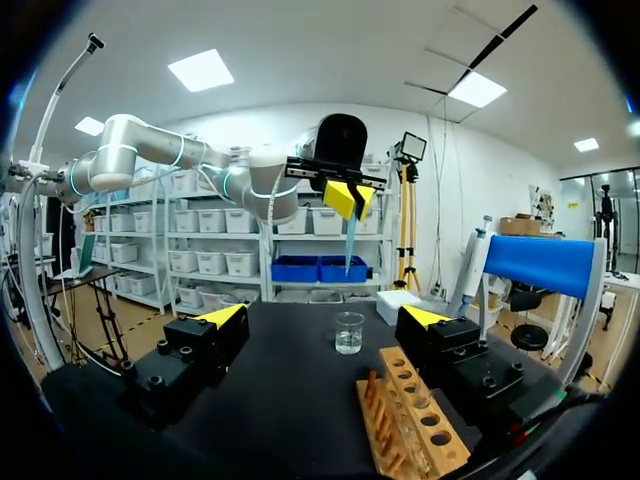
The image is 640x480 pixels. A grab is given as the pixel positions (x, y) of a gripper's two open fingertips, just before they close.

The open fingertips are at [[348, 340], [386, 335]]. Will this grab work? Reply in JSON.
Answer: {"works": false, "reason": "slips"}

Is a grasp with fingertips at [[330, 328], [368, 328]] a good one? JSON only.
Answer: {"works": true}

